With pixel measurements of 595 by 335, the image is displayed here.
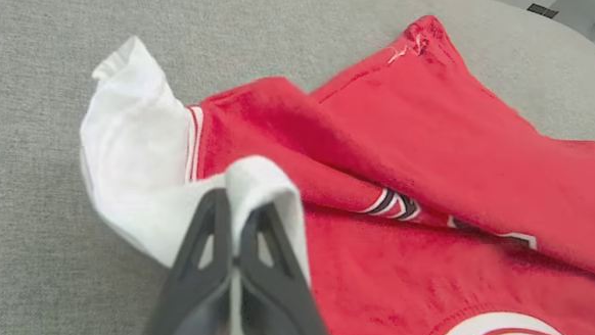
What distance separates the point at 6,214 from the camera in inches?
6.69

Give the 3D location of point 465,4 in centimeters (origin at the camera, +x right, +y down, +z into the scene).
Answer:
(16.6, -16.4, 53.2)

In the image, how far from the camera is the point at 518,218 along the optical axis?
0.919 feet

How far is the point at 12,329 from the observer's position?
15.3 cm

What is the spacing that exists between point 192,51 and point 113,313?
151 millimetres

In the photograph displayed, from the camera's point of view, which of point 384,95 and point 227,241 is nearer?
point 227,241

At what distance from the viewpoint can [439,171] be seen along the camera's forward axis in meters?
0.278

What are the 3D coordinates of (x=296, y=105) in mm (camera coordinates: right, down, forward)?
(-1, -29, 235)

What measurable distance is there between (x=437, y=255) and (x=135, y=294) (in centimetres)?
15.2

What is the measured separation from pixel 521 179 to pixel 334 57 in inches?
5.15

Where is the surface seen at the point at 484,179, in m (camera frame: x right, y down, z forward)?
(0.100, 0.006, 0.291)

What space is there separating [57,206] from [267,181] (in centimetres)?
12.1

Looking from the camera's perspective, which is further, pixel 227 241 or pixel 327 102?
pixel 327 102

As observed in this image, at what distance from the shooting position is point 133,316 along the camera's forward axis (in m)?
0.175

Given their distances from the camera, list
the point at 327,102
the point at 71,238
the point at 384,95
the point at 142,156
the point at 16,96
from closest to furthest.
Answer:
the point at 142,156 → the point at 71,238 → the point at 16,96 → the point at 327,102 → the point at 384,95

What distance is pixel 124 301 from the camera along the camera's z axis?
17.6cm

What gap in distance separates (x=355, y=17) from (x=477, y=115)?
11.3 cm

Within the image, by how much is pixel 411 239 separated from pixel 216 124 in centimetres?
11.4

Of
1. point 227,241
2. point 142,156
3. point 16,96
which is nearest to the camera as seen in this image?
point 227,241

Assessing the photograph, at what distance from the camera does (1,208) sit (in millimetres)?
170

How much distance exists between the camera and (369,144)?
245mm

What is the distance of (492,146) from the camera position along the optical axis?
0.316 metres

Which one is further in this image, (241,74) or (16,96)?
(241,74)
